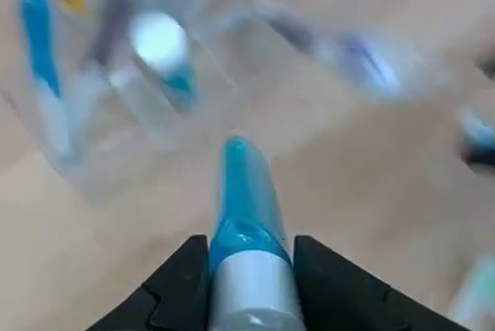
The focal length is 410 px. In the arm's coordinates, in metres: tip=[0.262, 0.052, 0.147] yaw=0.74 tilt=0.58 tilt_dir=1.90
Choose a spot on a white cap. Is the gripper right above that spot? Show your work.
White cap: pixel (256, 307)
Going straight down, the gripper lands at: (251, 250)
Gap right in the image ≈ -0.009 m
Gap up in the image ≈ -0.010 m
Image right, in the arm's axes = (cos(yaw), sin(yaw)) = (cos(0.74), sin(0.74)) = (0.738, 0.674)
Image up, in the arm's axes = (-sin(yaw), cos(yaw)) = (-0.674, 0.738)
Move = gap right × image right + gap up × image up = -0.009 × (0.738, 0.674) + (-0.010) × (-0.674, 0.738) = (0.000, -0.013) m
Target = tip + move = (0.262, 0.052) + (0.000, -0.013) = (0.262, 0.039) m
Distance to move = √(0.000² + (-0.013)²) = 0.013 m
Lined up (within 0.02 m)? 0.013 < 0.02, so yes
